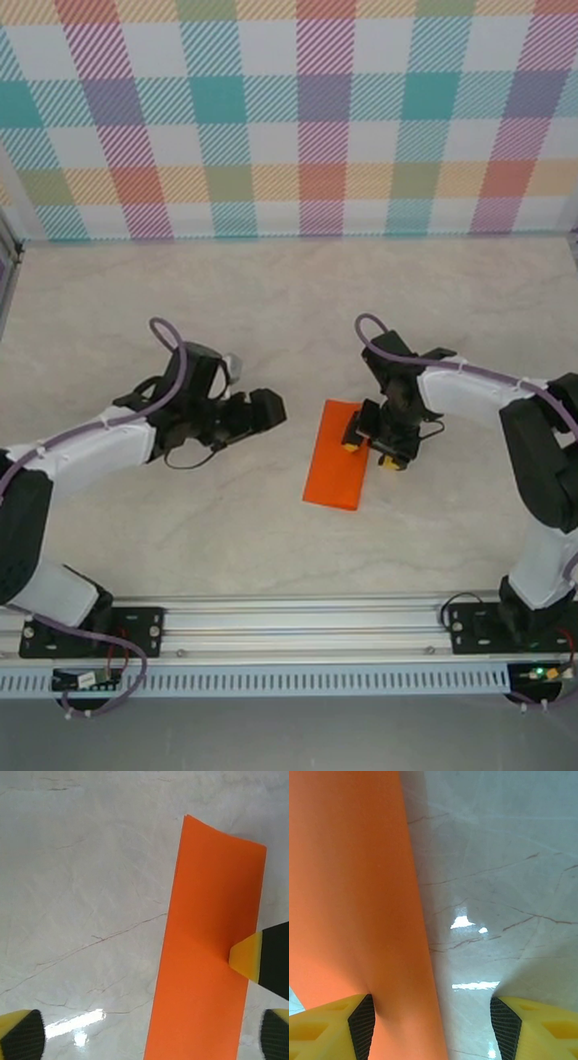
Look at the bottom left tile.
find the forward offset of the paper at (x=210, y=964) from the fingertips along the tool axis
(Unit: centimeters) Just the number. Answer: 12.4
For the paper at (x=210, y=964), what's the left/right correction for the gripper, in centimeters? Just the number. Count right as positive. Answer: +4.8
